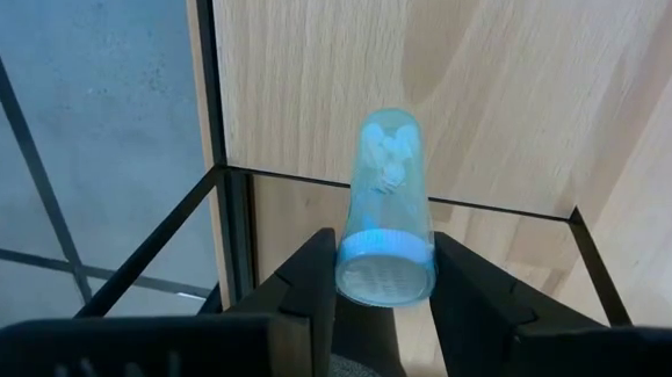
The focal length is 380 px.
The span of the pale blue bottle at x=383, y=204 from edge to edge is 2 centimeters.
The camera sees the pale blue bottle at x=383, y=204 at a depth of 9 centimeters.
